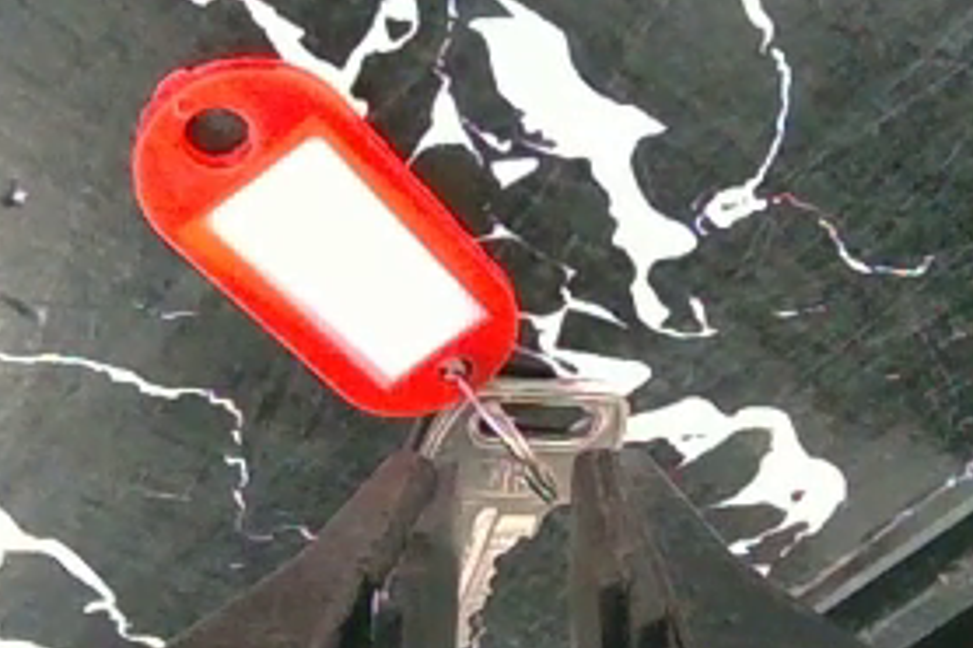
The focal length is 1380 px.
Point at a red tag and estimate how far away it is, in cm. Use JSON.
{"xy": [323, 239], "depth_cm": 13.9}
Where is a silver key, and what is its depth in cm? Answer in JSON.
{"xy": [537, 453], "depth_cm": 16.5}
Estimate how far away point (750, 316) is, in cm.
16.2
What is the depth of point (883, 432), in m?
0.18
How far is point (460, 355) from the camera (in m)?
0.15
